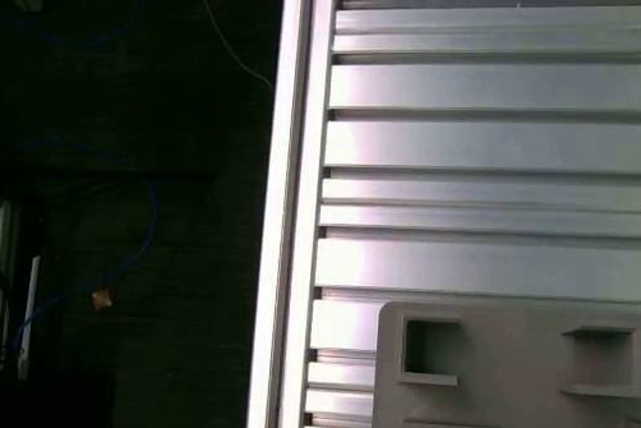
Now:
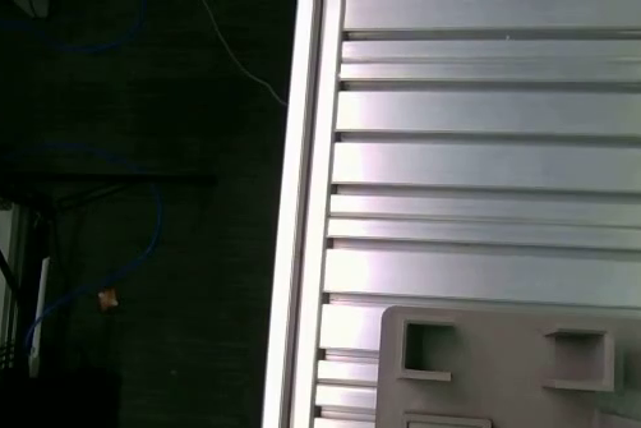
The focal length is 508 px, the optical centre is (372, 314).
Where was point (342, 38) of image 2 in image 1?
[336, 7]
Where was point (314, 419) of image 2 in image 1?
[304, 427]
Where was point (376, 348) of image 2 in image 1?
[372, 348]
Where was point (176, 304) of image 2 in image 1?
[172, 304]
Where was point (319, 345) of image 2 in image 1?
[310, 345]
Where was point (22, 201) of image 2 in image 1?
[13, 198]
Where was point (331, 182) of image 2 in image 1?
[323, 164]
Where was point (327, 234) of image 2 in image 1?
[319, 222]
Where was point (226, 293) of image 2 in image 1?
[223, 293]
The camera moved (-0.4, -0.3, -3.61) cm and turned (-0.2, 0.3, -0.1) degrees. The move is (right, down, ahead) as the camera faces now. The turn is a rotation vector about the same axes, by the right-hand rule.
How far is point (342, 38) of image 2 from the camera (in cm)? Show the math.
In image 1: (336, 7)
Lens distortion: small
With the camera's turn undone = (336, 7) rotated by (0.2, -0.3, 0.1) degrees = (334, 4)
Disparity in y = 4 - 38 = -34 px
Pixels from centre = 4 - 314 = -310 px
Depth = (focal length · move down - pixels from centre · move ahead) / disparity = (508 · (-0.3) - (-310) · (-3.61)) / (-34) = (-152.4 - 1119.1) / (-34) = -1271.5 / (-34) = 37.4 cm
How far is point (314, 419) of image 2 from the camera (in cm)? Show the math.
In image 1: (304, 427)
Lens distortion: small
With the camera's turn undone = (304, 427) rotated by (0.2, -0.3, 0.1) degrees = (301, 425)
Disparity in x = 301 - 314 = -13 px
Pixels from centre = 301 - 372 = -71 px
Depth = (focal length · move right - pixels from centre · move ahead) / disparity = (508 · (-0.4) - (-71) · (-3.61)) / (-13) = (-203.2 - 256.31) / (-13) = -459.51 / (-13) = 35.3 cm
